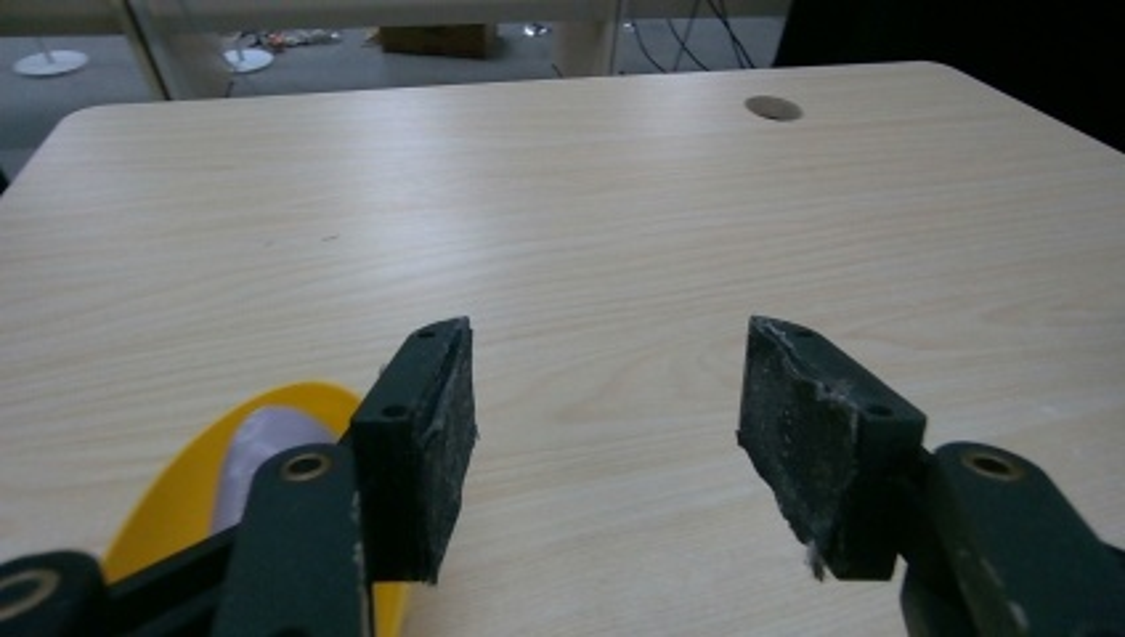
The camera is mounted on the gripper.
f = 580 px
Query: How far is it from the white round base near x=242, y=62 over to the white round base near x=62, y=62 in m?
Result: 0.668
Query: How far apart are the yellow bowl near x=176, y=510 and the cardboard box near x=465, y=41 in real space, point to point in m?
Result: 2.500
